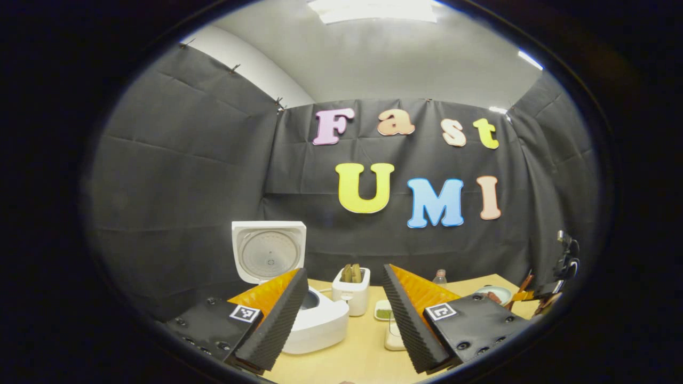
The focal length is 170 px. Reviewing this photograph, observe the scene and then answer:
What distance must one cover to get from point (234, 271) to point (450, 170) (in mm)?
1545

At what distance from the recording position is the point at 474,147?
34.45 inches

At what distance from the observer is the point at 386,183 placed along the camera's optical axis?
97.0 centimetres

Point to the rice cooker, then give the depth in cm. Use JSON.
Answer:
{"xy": [315, 320], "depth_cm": 28.3}

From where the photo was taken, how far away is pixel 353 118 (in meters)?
1.147

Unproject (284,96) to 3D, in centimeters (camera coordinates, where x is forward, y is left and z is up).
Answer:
(222.4, 92.6, 179.2)

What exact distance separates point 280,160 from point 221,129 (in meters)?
0.539

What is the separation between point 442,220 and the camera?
0.840 meters

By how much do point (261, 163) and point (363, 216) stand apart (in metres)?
0.869

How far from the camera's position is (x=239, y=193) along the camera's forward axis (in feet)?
3.186

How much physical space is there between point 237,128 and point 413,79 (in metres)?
2.642

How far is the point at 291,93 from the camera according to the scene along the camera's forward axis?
7.749ft

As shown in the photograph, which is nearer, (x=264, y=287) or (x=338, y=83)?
(x=264, y=287)

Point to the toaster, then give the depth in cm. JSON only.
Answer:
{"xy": [350, 290], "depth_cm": 51.3}

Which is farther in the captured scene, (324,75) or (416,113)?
(324,75)

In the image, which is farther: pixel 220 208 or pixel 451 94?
pixel 451 94

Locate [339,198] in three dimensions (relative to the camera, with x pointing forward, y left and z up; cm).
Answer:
(103.6, 1.8, -2.6)

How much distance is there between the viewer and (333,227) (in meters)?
1.008

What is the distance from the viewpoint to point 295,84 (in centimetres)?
246.1
